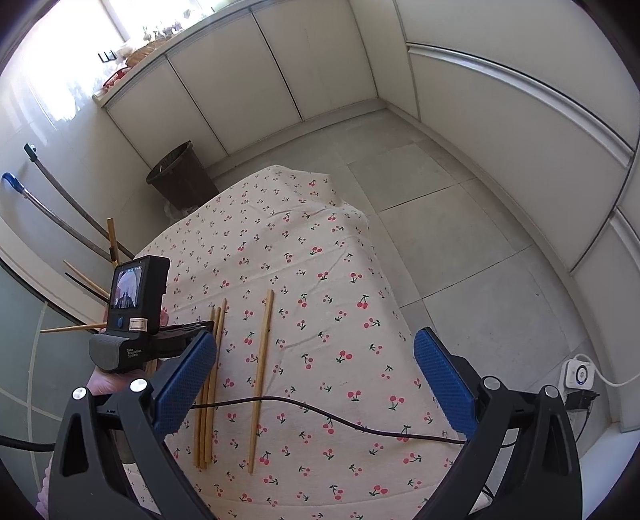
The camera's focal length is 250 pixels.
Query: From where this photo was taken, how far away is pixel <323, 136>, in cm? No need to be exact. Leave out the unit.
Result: 108
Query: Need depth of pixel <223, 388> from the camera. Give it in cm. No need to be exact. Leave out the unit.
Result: 27
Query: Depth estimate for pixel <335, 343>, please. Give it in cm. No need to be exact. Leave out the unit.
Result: 26
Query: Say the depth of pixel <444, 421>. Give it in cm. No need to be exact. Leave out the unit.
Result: 18
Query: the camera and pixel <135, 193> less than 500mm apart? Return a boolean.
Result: false
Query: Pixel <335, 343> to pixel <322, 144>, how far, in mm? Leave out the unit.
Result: 1000
